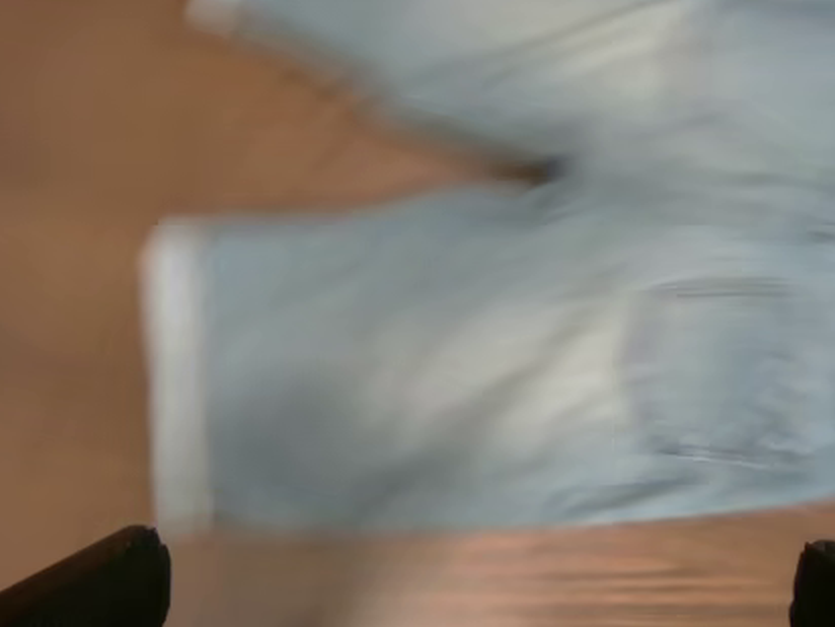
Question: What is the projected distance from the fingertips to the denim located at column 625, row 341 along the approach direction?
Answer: 34.5 cm.

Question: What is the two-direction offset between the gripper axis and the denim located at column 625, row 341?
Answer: Move 9.9 cm right and 13.9 cm down.

